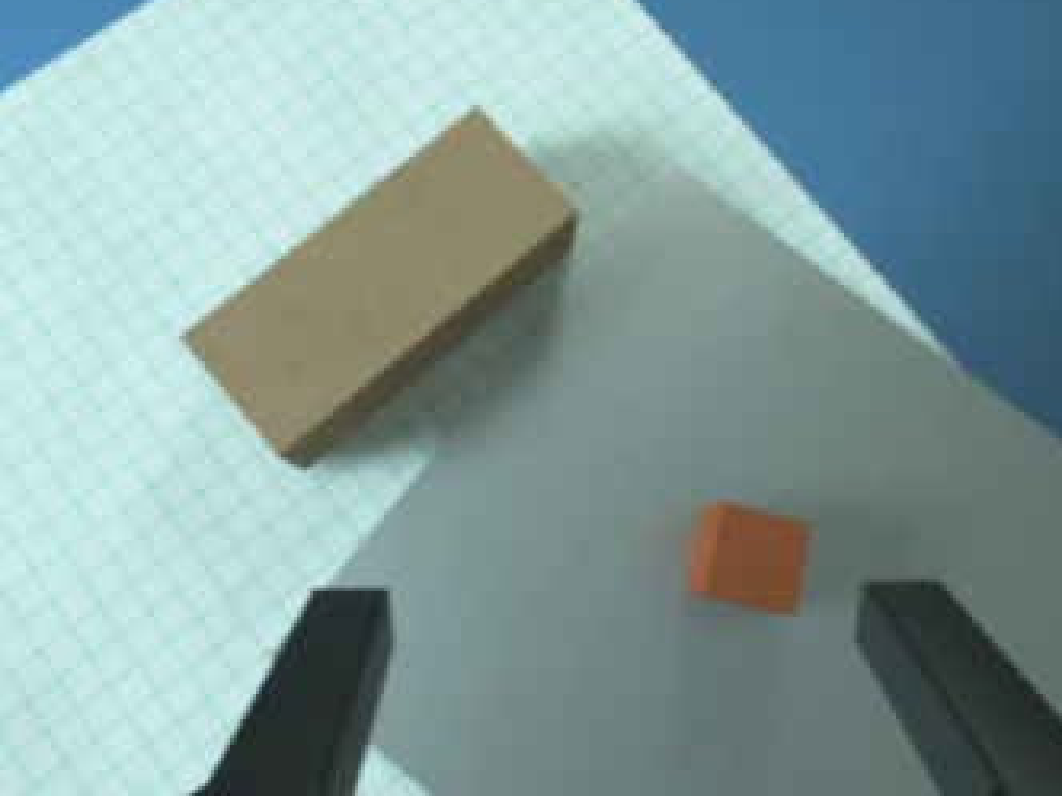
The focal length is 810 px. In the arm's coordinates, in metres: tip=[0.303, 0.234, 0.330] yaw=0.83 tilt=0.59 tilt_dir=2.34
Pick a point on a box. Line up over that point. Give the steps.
Box: at (385, 289)
Spot straight below the gripper: (548, 585)
Gap right in the picture ≈ -0.073 m
Gap up in the picture ≈ 0.131 m
Picture right, in the arm's axes = (cos(yaw), sin(yaw)) = (cos(0.83), sin(0.83)) = (0.675, 0.738)
Picture up, in the arm's axes = (-sin(yaw), cos(yaw)) = (-0.738, 0.675)
Move = gap right · picture right + gap up · picture up = -0.073 · (0.675, 0.738) + 0.131 · (-0.738, 0.675) = (-0.146, 0.035) m
Target = tip + move = (0.303, 0.234) + (-0.146, 0.035) = (0.157, 0.269) m
Length of the move = √((-0.146)² + 0.035²) = 0.150 m
Lined up to begin with (within 0.02 m)? 0.150 ≥ 0.02, so no
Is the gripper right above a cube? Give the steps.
Cube: at (750, 557)
Spot straight below the gripper: (548, 585)
Gap right in the picture ≈ 0.085 m
Gap up in the picture ≈ 0.011 m
Picture right, in the arm's axes = (cos(yaw), sin(yaw)) = (cos(0.83), sin(0.83)) = (0.675, 0.738)
Picture up, in the arm's axes = (-sin(yaw), cos(yaw)) = (-0.738, 0.675)
Move = gap right · picture right + gap up · picture up = 0.085 · (0.675, 0.738) + 0.011 · (-0.738, 0.675) = (0.049, 0.070) m
Target = tip + move = (0.303, 0.234) + (0.049, 0.070) = (0.352, 0.304) m
Length of the move = √(0.049² + 0.070²) = 0.085 m
Lined up (within 0.02 m)? 0.085 ≥ 0.02, so no
